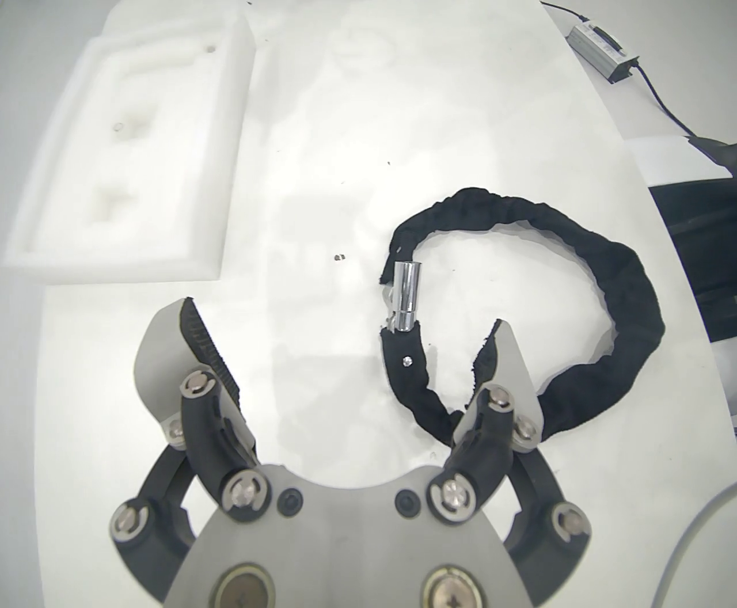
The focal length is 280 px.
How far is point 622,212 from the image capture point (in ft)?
0.744

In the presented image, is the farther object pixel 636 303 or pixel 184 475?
pixel 636 303

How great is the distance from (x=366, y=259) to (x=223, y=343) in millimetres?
141

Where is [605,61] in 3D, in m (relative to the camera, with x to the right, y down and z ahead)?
(0.988, -0.965, 0.945)

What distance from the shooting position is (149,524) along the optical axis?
0.200 feet

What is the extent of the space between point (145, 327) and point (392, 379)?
21.8 cm

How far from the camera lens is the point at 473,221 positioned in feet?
0.738

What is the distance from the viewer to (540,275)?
22.1 cm

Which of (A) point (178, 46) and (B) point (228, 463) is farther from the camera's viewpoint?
(A) point (178, 46)

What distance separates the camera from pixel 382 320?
22.3 centimetres

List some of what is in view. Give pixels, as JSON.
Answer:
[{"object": "black fabric-sleeved chain lock", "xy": [629, 277]}]

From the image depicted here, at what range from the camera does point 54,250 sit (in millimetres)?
225

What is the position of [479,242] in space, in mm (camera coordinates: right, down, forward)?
(107, -56, 232)

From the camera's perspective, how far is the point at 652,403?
189 millimetres

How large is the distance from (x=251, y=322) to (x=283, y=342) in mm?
34

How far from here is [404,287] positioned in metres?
0.187

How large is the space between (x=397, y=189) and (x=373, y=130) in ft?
0.236

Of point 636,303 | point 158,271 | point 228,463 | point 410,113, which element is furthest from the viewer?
point 410,113
